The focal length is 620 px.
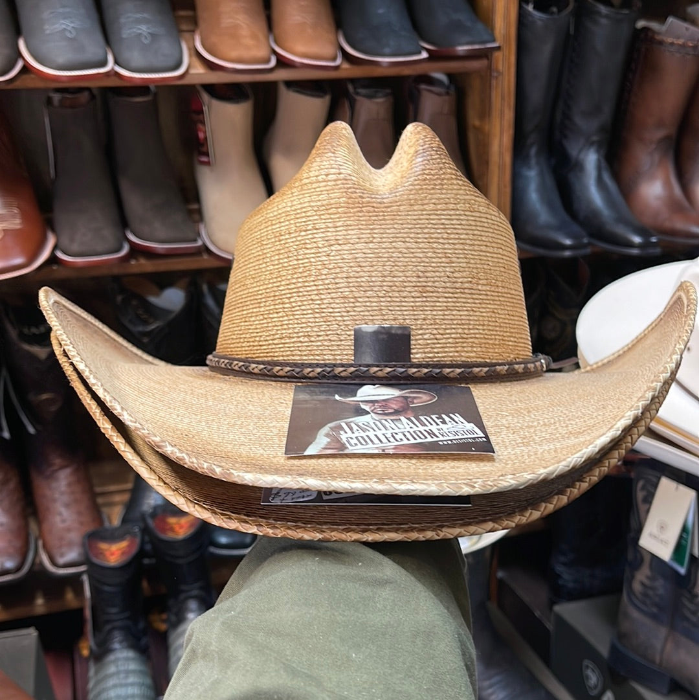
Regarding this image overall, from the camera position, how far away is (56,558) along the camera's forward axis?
48.1 inches

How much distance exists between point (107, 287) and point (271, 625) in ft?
3.59

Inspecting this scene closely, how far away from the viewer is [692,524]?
3.09ft

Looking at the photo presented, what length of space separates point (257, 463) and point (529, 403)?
0.81ft

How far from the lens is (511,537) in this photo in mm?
1539

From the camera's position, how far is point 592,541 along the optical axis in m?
1.35

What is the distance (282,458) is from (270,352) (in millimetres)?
180

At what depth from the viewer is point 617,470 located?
52.7 inches

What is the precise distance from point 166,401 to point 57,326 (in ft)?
0.37

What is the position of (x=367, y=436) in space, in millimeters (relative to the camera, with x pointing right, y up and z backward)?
(14, -63, -453)

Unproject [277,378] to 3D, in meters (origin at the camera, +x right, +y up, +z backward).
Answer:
(-0.07, -0.03, -0.57)

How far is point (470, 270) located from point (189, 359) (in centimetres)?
86

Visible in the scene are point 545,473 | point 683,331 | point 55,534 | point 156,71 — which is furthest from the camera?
point 55,534

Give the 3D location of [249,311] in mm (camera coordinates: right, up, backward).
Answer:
(-100, 38, -621)

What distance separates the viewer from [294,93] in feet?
3.89

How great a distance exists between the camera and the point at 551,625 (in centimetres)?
134

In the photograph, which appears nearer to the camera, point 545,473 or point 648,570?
point 545,473

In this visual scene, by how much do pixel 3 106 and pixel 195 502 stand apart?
112 cm

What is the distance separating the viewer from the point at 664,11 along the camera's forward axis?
146 cm

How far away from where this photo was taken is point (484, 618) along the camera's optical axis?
139 cm

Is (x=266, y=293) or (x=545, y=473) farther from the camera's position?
(x=266, y=293)

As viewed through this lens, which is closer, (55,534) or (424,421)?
(424,421)

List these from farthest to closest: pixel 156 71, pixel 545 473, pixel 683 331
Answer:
pixel 156 71
pixel 683 331
pixel 545 473
